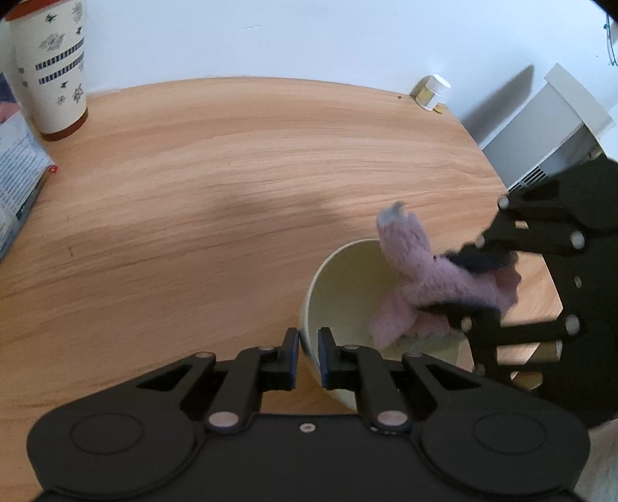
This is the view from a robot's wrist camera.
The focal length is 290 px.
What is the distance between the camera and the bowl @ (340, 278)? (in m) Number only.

0.164

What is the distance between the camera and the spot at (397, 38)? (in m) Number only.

0.311

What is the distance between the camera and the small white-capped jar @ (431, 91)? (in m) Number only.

0.402

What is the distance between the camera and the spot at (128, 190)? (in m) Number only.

0.204

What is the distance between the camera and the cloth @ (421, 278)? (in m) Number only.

0.138

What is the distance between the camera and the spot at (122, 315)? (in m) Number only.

0.165

